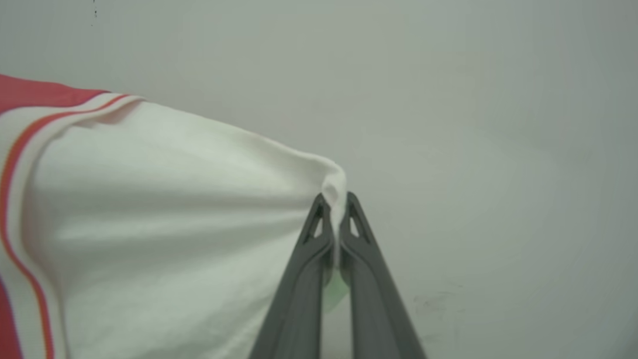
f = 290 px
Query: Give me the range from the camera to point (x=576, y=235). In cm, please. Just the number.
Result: 48.3
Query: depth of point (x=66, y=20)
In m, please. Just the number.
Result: 0.418
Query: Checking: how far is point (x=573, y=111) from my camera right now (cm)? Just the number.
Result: 41.8
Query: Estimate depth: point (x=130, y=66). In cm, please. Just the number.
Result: 43.4
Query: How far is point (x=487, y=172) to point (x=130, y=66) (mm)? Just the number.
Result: 585
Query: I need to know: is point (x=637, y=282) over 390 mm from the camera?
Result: Yes.
